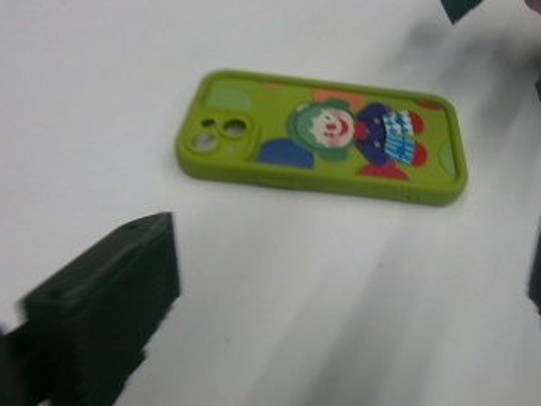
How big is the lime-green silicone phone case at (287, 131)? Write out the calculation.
True span ≈ 15.0 cm
Edges: (185, 120), (462, 152)
Span in the image = √((462 − 185)² + (152 − 120)²) = 279 px
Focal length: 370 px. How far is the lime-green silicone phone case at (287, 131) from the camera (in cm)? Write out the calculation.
Depth = focal length × true span ÷ span in the image = 370 × 15.0 ÷ 279 = 19.9 cm
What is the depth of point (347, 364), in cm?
14.5
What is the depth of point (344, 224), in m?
0.181
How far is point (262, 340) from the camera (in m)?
0.146
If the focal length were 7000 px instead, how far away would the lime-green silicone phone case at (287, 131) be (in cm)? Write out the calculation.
Depth = focal length × true span ÷ span in the image = 7000 × 15.0 ÷ 279 = 376.3 cm
